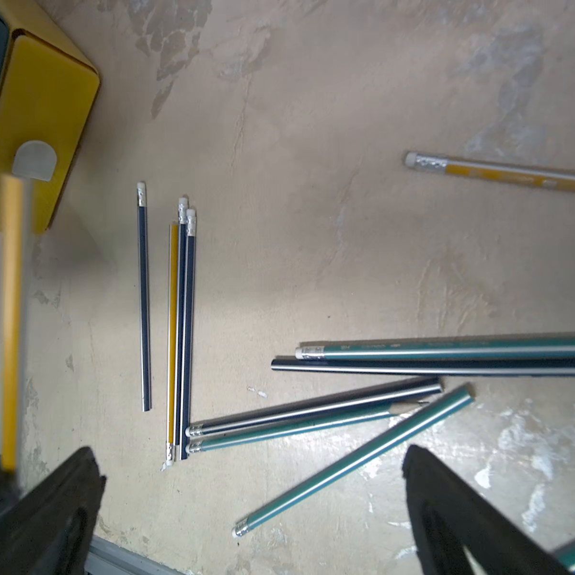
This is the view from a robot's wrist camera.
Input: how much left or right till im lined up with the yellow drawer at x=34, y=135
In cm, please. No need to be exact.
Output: 21 cm left.
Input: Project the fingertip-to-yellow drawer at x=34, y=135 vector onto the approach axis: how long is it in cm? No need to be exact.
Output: Around 27 cm.
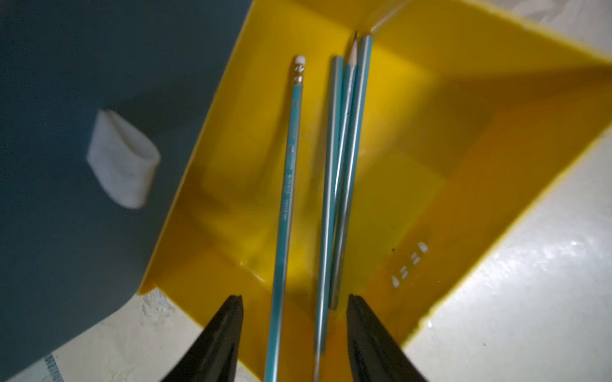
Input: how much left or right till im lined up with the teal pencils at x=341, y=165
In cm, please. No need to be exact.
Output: 3 cm right.
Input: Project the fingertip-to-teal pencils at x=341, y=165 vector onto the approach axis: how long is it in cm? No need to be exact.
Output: Around 6 cm.
